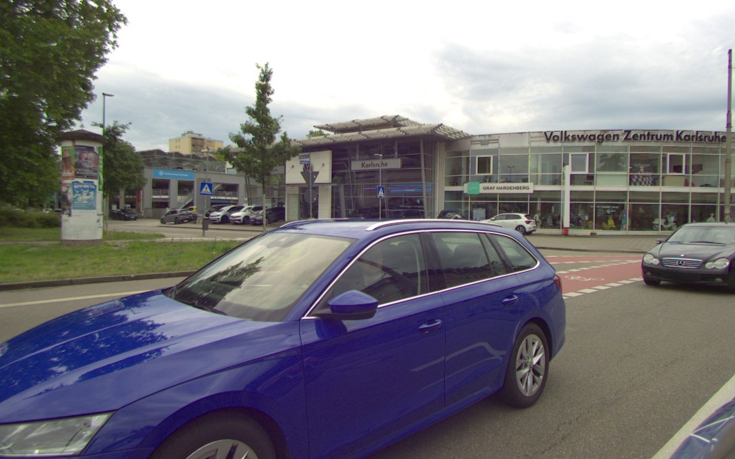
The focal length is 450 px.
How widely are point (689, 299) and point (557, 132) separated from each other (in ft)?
88.9

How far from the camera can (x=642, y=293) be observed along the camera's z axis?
9.17m

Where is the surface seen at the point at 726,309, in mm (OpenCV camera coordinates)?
(5779, 1229, 7705)

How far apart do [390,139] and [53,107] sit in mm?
23772

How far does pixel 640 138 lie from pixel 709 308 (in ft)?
95.7

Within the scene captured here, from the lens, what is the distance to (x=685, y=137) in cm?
3255

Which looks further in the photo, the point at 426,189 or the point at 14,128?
the point at 426,189

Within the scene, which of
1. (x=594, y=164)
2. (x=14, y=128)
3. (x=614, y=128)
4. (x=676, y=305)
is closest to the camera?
(x=676, y=305)

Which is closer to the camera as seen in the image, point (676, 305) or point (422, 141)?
point (676, 305)

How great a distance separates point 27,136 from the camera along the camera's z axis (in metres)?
23.1

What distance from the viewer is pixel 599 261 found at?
15.5 metres

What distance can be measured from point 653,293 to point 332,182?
1170 inches

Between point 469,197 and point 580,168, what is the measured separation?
31.2 ft

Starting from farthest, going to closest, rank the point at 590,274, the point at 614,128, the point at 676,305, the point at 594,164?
the point at 594,164
the point at 614,128
the point at 590,274
the point at 676,305

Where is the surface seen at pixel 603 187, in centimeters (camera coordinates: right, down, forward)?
(1665, -290, 3286)

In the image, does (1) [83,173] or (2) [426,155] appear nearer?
(1) [83,173]

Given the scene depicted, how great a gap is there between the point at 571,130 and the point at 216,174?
57515mm

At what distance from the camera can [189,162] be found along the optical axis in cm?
7700

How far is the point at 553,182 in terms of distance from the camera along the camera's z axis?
3673 centimetres

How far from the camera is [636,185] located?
3267 cm

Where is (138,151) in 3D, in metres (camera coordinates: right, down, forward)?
(-36.24, -11.82, 69.22)

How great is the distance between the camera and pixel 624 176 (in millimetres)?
32843

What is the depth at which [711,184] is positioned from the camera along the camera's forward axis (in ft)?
108
